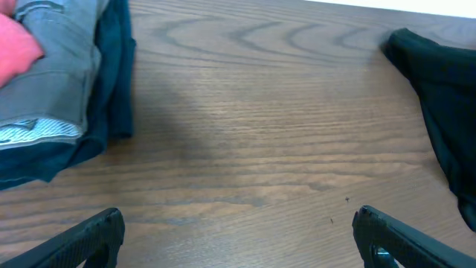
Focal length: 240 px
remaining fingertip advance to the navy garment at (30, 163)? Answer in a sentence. Along the gripper's pointing direction, the navy garment at (30, 163) lies ahead of the fingertips by 79 millimeters.
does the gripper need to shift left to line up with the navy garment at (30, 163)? Yes
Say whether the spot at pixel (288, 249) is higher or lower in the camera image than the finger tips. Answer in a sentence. In the camera image, the spot at pixel (288, 249) appears lower than the finger tips.
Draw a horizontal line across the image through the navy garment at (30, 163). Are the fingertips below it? Yes.
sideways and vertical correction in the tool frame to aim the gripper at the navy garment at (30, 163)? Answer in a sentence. To center the navy garment at (30, 163) on the tool axis, the gripper moves 155 millimeters to the left and 26 millimeters down.
